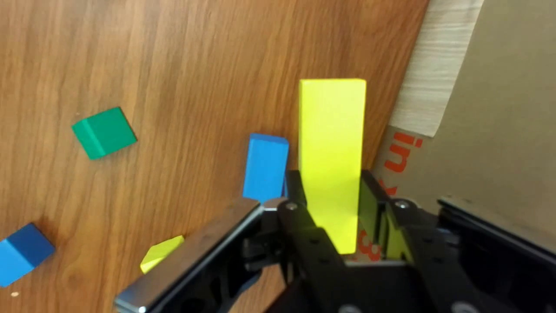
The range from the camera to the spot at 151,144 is 25.2 cm.
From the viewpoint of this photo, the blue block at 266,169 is 22.9 cm away.
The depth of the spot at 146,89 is 24.2 cm.
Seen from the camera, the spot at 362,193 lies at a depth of 15.8 cm.
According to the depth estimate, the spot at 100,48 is 23.3 cm from the camera.
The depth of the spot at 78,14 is 22.7 cm.
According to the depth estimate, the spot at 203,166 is 25.9 cm from the camera.
